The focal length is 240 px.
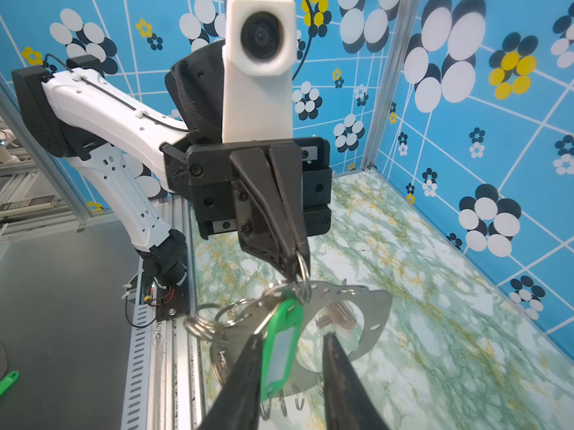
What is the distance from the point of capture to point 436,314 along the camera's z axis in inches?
19.85

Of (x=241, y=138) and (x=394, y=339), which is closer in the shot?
(x=241, y=138)

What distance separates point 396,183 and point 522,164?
35.9 cm

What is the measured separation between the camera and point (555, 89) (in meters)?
0.460

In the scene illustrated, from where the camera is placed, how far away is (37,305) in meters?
0.534

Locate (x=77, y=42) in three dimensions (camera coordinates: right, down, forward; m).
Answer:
(-0.445, -0.344, 0.511)

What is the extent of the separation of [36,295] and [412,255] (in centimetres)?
87.5

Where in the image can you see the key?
(279,346)

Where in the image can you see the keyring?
(372, 311)

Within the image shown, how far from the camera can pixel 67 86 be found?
28.1 cm

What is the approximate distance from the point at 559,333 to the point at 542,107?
0.446m

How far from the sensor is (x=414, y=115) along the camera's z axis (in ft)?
2.464

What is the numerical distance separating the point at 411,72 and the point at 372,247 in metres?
0.526

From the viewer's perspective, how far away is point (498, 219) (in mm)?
600

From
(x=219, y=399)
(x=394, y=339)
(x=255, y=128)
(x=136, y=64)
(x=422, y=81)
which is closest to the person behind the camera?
(x=219, y=399)

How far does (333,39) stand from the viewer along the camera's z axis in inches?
25.55

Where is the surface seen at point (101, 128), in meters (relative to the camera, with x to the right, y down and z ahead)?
(-0.222, -0.098, 0.290)

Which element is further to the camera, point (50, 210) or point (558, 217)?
point (50, 210)

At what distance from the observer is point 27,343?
485mm
